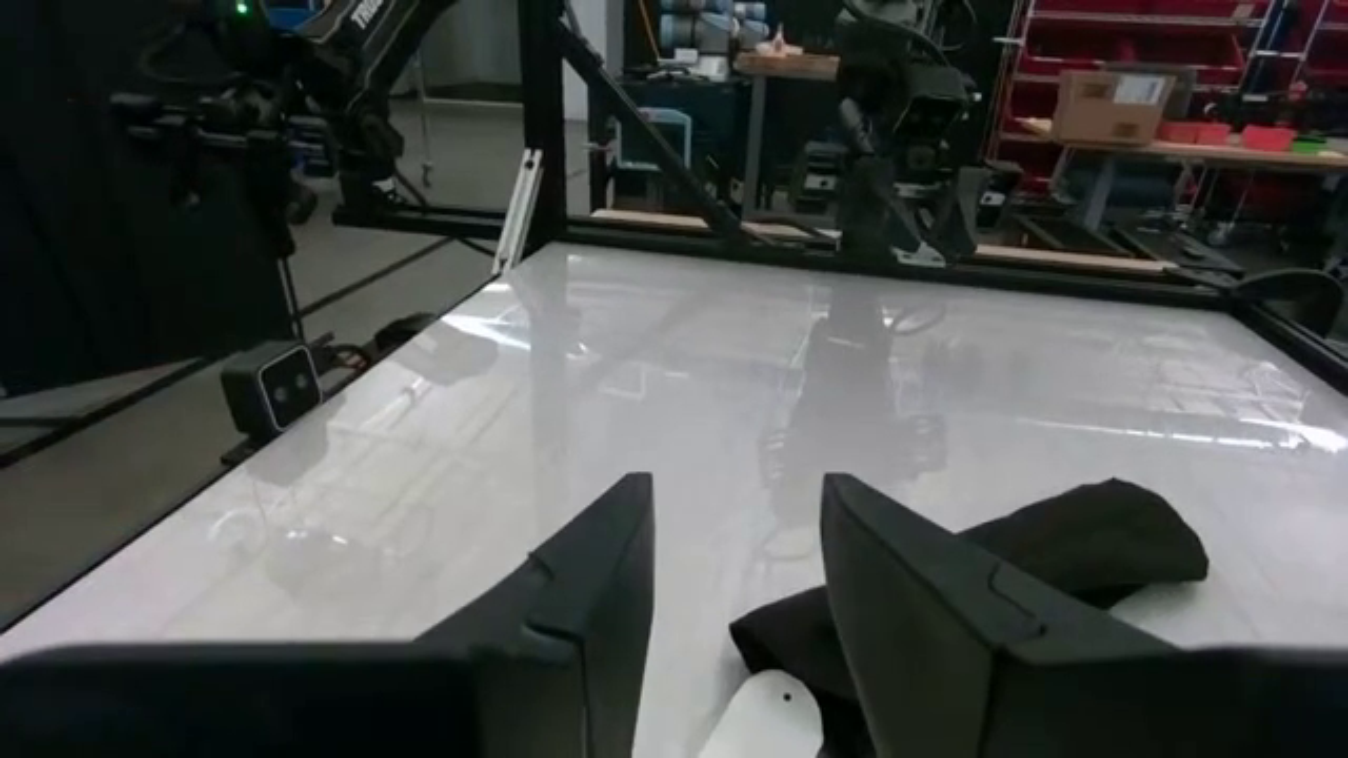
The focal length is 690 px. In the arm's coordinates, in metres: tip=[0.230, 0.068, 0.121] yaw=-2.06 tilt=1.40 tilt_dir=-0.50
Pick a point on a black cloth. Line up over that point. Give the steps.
Black cloth: at (1102, 540)
Going straight down, the gripper lands: below the picture
Offset right in the picture ≈ 0.188 m
Offset up in the picture ≈ 0.142 m
Picture right, in the arm's axes = (cos(yaw), sin(yaw)) = (cos(-2.06), sin(-2.06)) = (-0.470, -0.883)
Picture up, in the arm's axes = (-sin(yaw), cos(yaw)) = (0.883, -0.470)
Move = offset right × picture right + offset up × picture up = 0.188 × (-0.470, -0.883) + 0.142 × (0.883, -0.470) = (0.037, -0.233) m
New position = tip + move = (0.230, 0.068) + (0.037, -0.233) = (0.267, -0.165) m
Distance to move = √(0.037² + (-0.233)²) = 0.236 m
Already lined up (within 0.02 m)? 0.236 ≥ 0.02, so no
